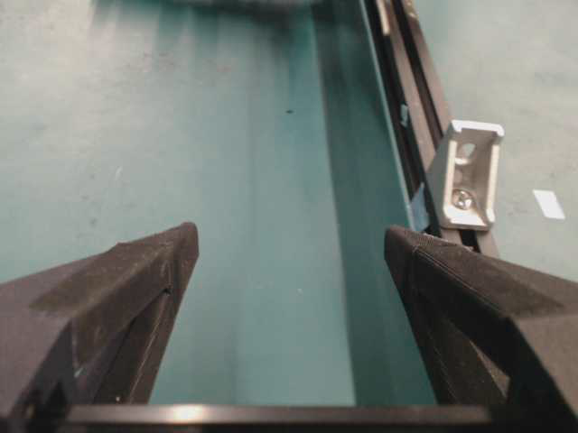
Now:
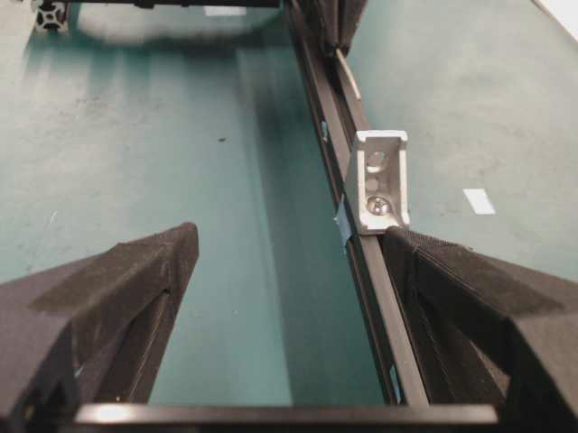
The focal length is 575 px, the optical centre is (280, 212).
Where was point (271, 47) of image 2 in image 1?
[342, 20]
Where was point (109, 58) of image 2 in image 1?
[178, 13]
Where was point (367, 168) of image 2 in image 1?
[455, 159]
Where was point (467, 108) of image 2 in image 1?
[539, 106]
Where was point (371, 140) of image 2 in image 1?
[466, 131]
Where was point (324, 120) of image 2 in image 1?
[405, 103]
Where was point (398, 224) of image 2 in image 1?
[482, 220]
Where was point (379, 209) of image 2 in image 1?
[463, 203]
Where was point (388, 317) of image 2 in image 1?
hidden
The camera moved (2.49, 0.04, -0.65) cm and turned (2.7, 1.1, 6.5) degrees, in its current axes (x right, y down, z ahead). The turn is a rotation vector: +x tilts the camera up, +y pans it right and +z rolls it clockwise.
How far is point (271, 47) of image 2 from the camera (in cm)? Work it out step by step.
Match in image 1: (342, 20)
Lens distortion: small
Without the rotation = (342, 20) rotated by (-2.7, -1.1, -6.5) degrees = (310, 45)
Shift in x = 310 - 271 = 39 px
Pixels from centre = 310 - 280 = 30 px
Depth = (focal length * move right - pixels from centre * move ahead) / shift = (575 * 2.49 - 30 * (-0.65)) / 39 = (1431.75 - (-19.5)) / 39 = 1451.25 / 39 = 37.2 cm
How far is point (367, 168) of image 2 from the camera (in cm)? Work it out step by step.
Match in image 1: (455, 159)
Lens distortion: small
Without the rotation = (455, 159) rotated by (-2.7, -1.1, -6.5) degrees = (437, 168)
Shift in x = 437 - 367 = 70 px
Pixels from centre = 437 - 280 = 157 px
Depth = (focal length * move right - pixels from centre * move ahead) / shift = (575 * 2.49 - 157 * (-0.65)) / 70 = (1431.75 - (-102.05)) / 70 = 1533.8 / 70 = 21.9 cm
